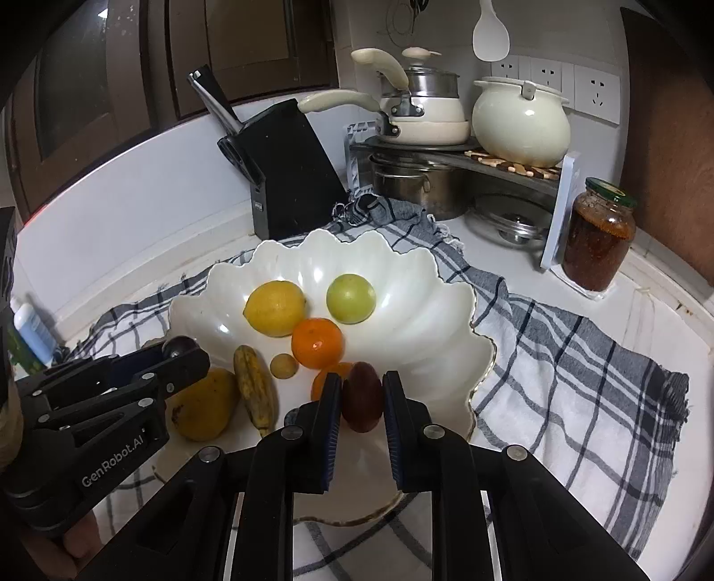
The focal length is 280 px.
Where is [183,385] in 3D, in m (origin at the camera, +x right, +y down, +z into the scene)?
(-0.096, 0.042, 0.122)

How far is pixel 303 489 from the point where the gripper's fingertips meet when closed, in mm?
70

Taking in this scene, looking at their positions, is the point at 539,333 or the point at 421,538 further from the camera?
the point at 539,333

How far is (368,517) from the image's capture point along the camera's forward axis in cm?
9.6

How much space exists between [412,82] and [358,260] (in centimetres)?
31.6

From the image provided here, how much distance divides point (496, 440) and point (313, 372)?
6.52 inches

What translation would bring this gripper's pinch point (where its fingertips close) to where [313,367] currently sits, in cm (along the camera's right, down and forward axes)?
(-4.2, 1.5, 10.1)

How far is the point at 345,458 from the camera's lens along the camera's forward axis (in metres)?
0.174

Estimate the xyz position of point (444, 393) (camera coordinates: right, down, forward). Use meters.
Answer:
(0.061, 0.063, 0.187)

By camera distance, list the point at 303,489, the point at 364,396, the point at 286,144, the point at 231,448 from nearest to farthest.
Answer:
1. the point at 303,489
2. the point at 364,396
3. the point at 231,448
4. the point at 286,144

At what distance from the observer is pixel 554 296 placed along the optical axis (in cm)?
29.6

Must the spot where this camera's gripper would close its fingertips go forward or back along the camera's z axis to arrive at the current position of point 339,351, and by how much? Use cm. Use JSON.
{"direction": "forward", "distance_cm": 10.0}

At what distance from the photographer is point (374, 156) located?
0.452m

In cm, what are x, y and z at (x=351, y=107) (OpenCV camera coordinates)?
(-1.7, -38.5, 43.0)

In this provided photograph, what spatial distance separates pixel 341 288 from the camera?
0.257 m

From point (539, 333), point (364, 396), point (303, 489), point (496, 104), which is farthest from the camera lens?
point (496, 104)

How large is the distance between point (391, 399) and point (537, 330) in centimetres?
22.5

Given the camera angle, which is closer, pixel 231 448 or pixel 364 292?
pixel 231 448

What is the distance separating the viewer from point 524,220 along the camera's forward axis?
37.3 centimetres

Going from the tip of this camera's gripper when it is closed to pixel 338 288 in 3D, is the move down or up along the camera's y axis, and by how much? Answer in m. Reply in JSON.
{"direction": "up", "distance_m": 0.054}

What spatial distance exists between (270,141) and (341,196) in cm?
16.4

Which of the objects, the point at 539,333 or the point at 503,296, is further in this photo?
the point at 503,296

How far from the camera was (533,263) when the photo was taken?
0.353 m

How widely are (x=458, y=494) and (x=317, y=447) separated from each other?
0.042 m

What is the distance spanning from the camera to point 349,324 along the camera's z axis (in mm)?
278

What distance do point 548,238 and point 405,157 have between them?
0.258m

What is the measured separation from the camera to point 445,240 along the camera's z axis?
0.396 metres
